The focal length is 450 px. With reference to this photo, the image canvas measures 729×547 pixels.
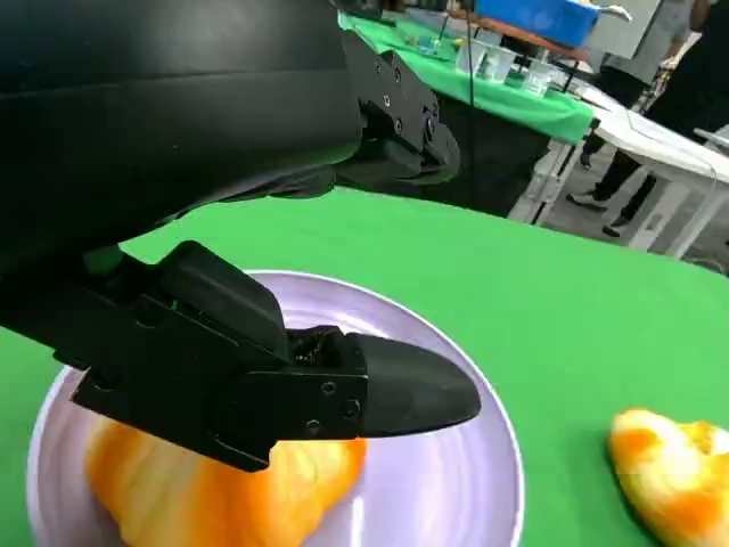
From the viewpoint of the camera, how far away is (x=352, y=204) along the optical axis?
17.06 inches

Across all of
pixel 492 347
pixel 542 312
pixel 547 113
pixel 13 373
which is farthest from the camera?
pixel 547 113

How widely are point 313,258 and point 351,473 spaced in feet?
0.612

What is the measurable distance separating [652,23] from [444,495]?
4.247ft

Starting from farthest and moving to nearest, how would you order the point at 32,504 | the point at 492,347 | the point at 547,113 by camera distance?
the point at 547,113
the point at 492,347
the point at 32,504

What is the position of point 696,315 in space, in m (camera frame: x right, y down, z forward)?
(0.322, 0.039, 0.439)

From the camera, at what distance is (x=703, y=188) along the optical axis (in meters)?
1.069

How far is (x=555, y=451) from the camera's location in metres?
0.243

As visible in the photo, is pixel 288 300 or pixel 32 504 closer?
pixel 32 504

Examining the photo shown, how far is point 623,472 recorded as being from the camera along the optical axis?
0.229 m

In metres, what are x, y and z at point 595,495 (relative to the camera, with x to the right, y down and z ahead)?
(0.114, 0.113, 0.226)

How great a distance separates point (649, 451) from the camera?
0.223 metres

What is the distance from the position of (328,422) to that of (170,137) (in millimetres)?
65

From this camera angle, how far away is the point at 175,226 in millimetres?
326

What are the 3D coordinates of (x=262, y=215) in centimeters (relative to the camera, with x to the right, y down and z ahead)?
(-8.9, -4.9, 37.0)

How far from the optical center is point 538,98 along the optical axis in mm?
882

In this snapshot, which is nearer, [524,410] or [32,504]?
[32,504]

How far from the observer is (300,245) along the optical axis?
0.348 meters

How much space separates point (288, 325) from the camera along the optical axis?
0.848ft

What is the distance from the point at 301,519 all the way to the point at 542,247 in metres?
0.397

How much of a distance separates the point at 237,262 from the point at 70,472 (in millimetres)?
170

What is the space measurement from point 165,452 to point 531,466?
0.177 metres

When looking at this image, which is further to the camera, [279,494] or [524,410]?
[524,410]
